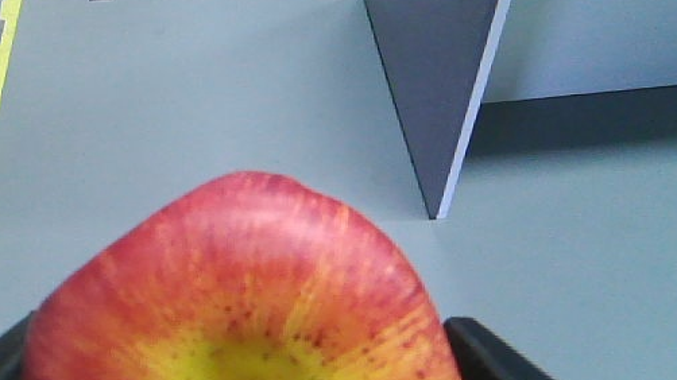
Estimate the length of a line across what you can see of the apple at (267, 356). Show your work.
True span ≈ 6.7 cm
Edges: (24, 356), (452, 356)
Span in pixels = 452 - 24 = 428 px
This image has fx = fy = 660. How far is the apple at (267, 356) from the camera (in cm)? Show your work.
Distance from the camera = focal length · true span / span in pixels = 660 · 6.7 / 428 = 10.3 cm
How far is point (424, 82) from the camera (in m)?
1.316
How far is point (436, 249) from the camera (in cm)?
129.5
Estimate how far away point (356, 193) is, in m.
1.389
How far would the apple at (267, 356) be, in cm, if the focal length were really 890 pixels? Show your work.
Distance from the camera = focal length · true span / span in pixels = 890 · 6.7 / 428 = 13.9 cm
